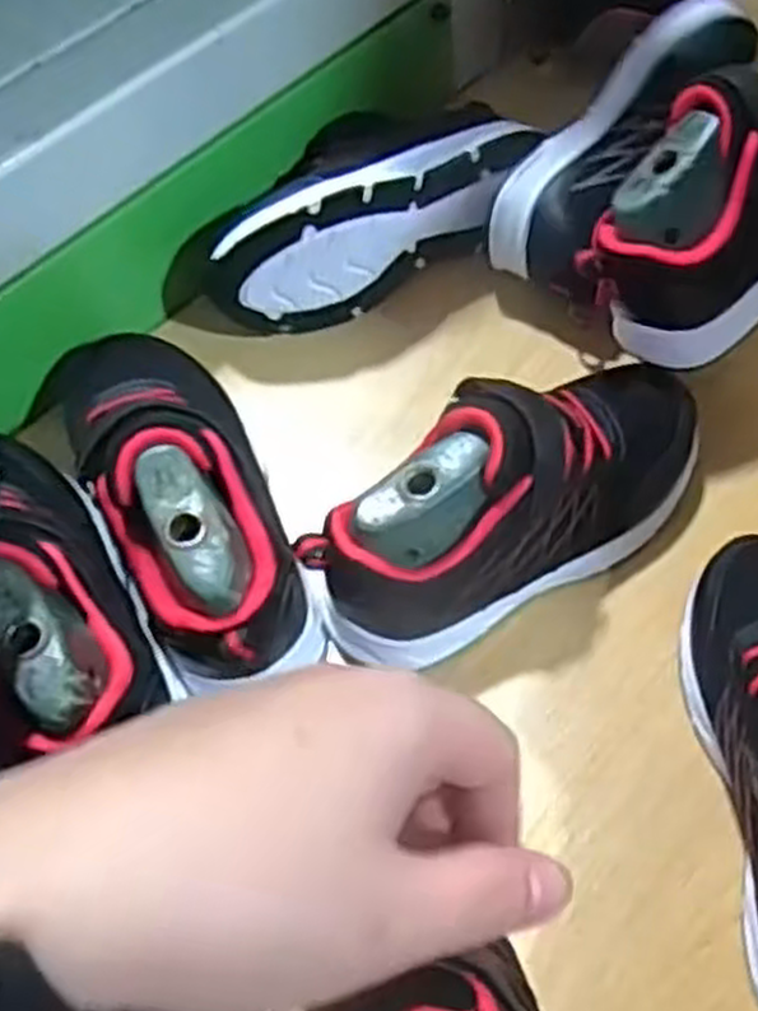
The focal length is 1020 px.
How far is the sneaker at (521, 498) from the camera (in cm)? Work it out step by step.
Edge pixels: (323, 604), (694, 399)
Actual span parallel to the image plane ≈ 18.3 cm
Span in pixels = √((694 - 323)² + (604 - 399)²) = 424 px
Depth = focal length · actual span / span in pixels = 1020 · 18.3 / 424 = 44.0 cm
